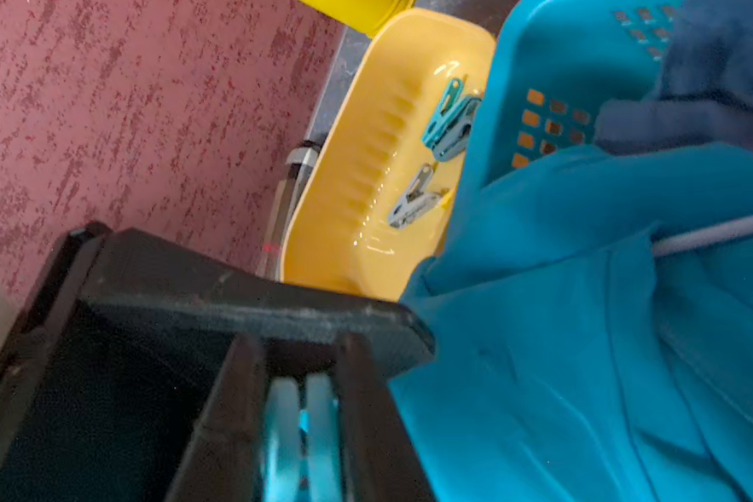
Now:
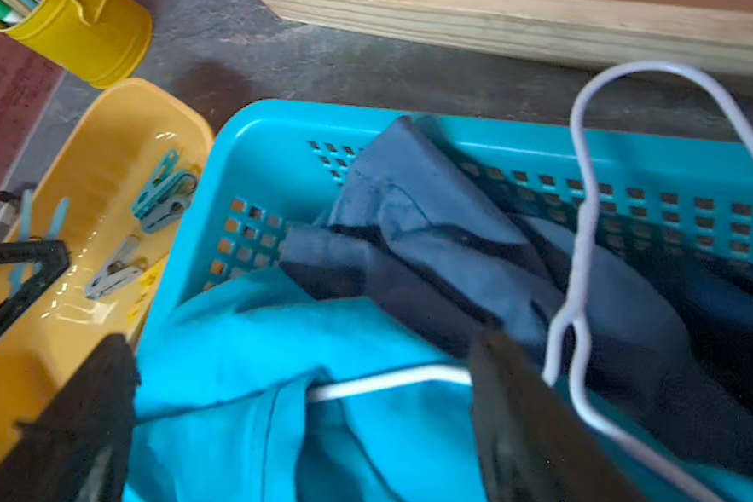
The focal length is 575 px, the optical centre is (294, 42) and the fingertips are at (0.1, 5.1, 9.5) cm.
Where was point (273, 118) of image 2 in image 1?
out of view
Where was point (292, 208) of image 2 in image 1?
[602, 96]
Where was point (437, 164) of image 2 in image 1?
out of view
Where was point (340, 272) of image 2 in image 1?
[677, 140]
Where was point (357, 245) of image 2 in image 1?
[698, 107]
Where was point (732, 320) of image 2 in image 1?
out of view
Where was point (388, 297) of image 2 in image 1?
out of view
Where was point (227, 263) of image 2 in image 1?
[529, 157]
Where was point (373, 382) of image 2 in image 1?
[750, 222]
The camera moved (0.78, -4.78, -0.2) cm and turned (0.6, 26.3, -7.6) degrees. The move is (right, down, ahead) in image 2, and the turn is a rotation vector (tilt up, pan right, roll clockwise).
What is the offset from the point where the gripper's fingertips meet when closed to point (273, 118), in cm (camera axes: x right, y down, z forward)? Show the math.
In image 1: out of view, so can't triangulate
Estimated depth ≈ 30.7 cm
Right of the camera ≈ -1.1 cm
Down from the camera ≈ 3.8 cm
Offset = (right, down, depth) - fingertips = (-1.1, 3.8, 30.7) - (0.1, 5.1, 9.5) = (-1.2, -1.3, 21.2) cm
Between the fingers? no
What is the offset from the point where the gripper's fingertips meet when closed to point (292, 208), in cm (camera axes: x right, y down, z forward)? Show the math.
In image 1: (602, 96)
Lens distortion: small, but non-square pixels can throw off triangulation
Estimated depth ≈ 33.8 cm
Right of the camera ≈ -0.1 cm
Down from the camera ≈ 9.1 cm
Offset = (right, down, depth) - fingertips = (-0.1, 9.1, 33.8) - (0.1, 5.1, 9.5) = (-0.2, 4.0, 24.3) cm
Between the fingers? no
